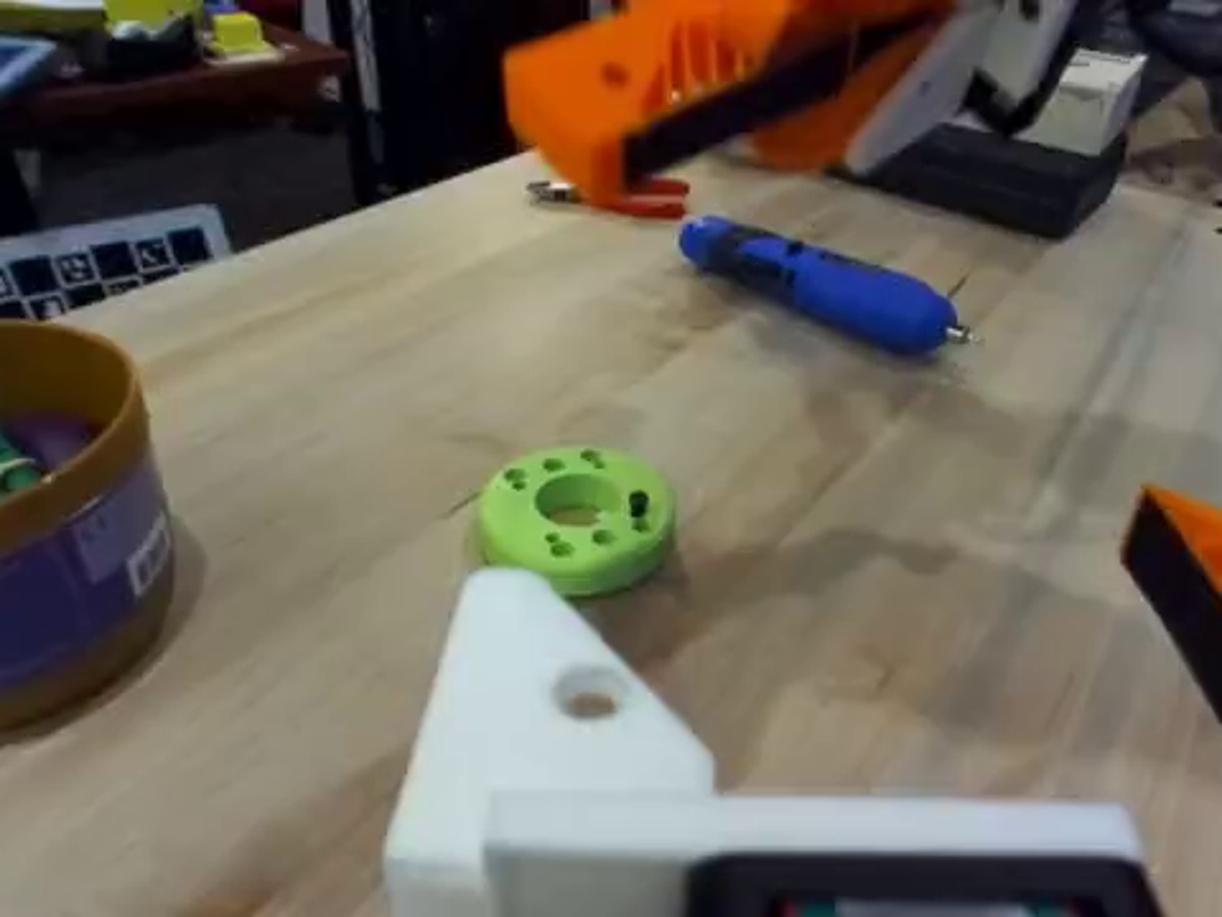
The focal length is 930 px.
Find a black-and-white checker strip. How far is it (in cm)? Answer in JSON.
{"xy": [36, 276], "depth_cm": 135.6}
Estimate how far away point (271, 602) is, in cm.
38.7
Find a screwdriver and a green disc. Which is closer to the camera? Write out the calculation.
Screwdriver: at (851, 294), depth ≈ 58.4 cm
Green disc: at (574, 500), depth ≈ 43.9 cm
Compare the depths: 43.9 < 58.4
Answer: green disc
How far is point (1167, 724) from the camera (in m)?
0.364
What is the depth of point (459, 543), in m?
0.423
